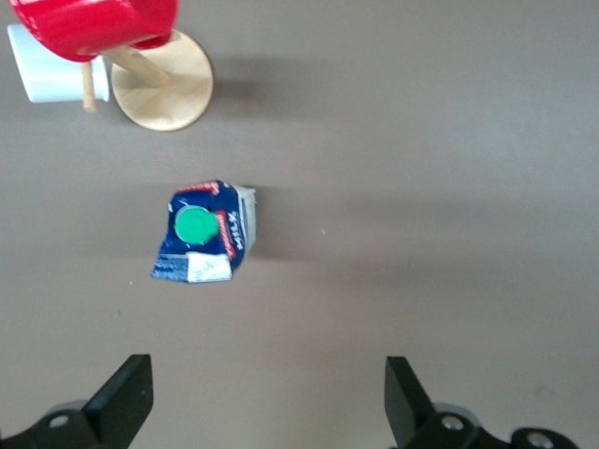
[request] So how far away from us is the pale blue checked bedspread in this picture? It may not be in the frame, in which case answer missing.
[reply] missing
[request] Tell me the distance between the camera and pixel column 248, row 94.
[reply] 50.7 cm
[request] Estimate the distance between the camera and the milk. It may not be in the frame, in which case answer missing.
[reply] 34.0 cm
